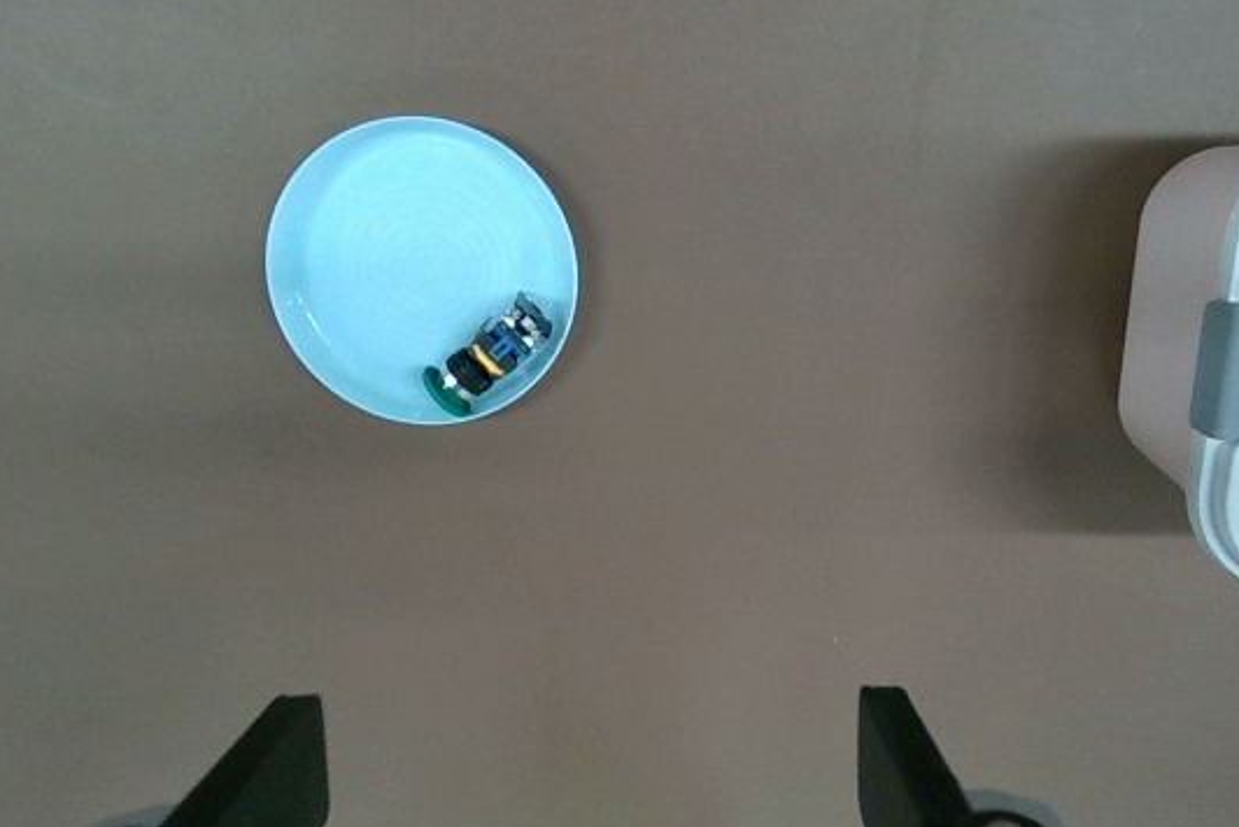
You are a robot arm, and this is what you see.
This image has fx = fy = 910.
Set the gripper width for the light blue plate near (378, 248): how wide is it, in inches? 7 in
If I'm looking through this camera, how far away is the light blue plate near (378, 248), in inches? 22 in
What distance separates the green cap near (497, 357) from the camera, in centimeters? 53 cm
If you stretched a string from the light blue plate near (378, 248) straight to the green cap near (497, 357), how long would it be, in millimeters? 103 mm
